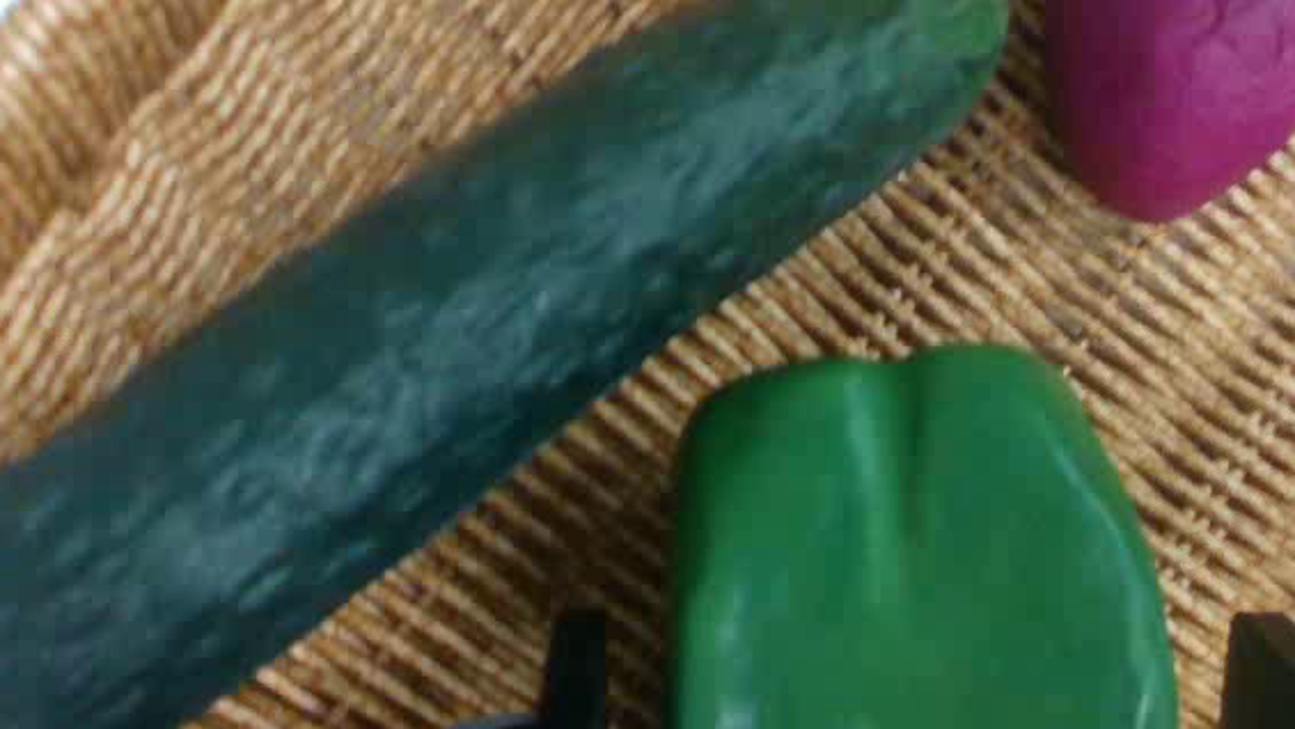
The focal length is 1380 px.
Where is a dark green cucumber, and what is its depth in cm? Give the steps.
Pixel: (448, 390)
Edges: (312, 245), (496, 480)
Apparent size = √((496 − 312)² + (480 − 245)²) = 298 px
Real size ≈ 3.5 cm
Depth = focal length × real size / apparent size = 1380 × 3.5 / 298 = 16.2 cm
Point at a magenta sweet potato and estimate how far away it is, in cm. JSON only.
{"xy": [1204, 24], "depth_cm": 19.6}
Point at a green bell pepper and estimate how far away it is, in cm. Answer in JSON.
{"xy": [917, 585], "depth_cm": 16.0}
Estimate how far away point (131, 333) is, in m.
0.20
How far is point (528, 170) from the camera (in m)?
0.17
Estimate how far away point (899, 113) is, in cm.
19.3
